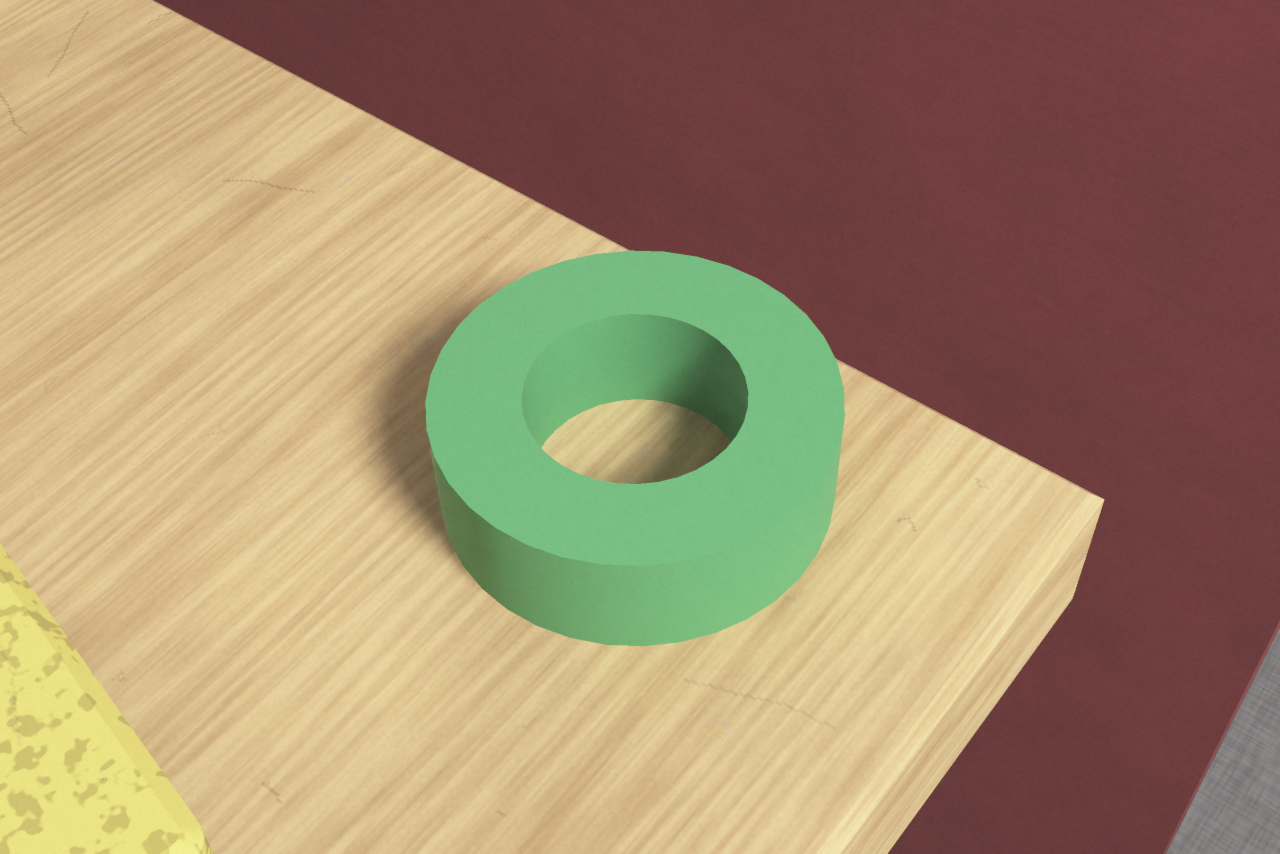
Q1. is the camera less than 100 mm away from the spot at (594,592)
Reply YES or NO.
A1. NO

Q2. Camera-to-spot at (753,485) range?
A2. 220 mm

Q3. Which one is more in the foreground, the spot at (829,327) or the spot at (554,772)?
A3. the spot at (554,772)

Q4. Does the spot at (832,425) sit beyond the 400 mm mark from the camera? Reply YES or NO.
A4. NO

